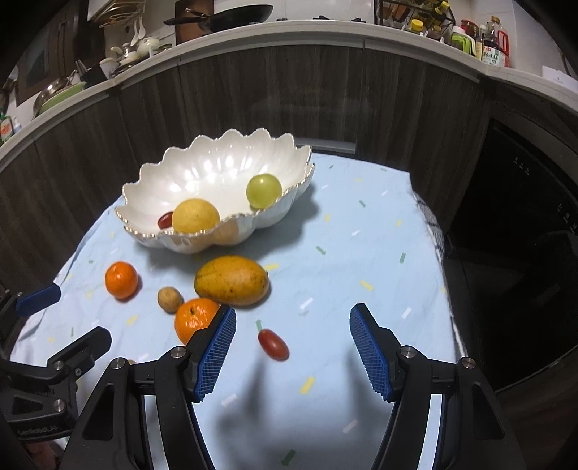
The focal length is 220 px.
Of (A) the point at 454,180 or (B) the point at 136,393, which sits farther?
(A) the point at 454,180

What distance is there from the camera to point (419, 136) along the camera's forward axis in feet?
1.723

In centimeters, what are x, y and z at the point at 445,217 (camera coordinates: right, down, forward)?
(56.4, -12.0, 67.7)

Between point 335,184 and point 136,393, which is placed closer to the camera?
point 136,393

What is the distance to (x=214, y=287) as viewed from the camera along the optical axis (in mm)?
192

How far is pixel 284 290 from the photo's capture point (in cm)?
21.6

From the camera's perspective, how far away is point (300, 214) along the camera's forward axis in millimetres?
298

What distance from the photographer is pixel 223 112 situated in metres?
0.610

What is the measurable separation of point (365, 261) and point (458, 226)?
63.3 cm

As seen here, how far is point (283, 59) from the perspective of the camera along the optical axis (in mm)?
455

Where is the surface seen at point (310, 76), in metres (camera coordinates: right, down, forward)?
(0.050, -0.484, 0.481)

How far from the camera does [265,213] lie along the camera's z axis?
21.5cm

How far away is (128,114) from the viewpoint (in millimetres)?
624

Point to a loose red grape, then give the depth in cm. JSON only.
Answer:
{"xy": [274, 344], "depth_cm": 16.6}

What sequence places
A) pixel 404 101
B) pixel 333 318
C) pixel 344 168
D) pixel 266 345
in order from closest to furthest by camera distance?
pixel 266 345 < pixel 333 318 < pixel 344 168 < pixel 404 101

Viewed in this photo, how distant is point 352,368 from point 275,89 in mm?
688

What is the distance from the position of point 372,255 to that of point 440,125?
562 mm

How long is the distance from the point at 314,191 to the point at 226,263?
0.192 m
